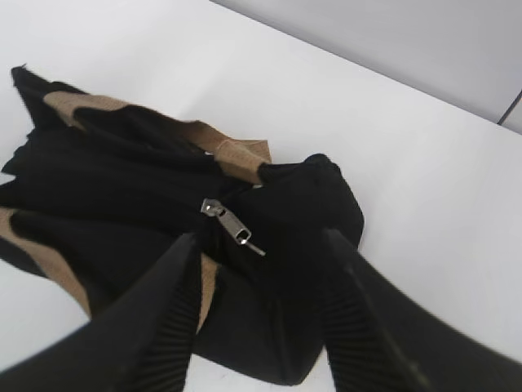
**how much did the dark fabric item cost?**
can't tell from the photo

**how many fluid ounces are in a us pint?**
16 fluid ounces

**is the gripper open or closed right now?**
it's open, with a gap between the two dark fingers.

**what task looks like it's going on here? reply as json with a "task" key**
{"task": "handling a crumpled piece of fabric on a flat white surface, maybe to pick it up or fold it"}

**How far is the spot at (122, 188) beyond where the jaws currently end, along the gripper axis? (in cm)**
Roughly 10.8 cm

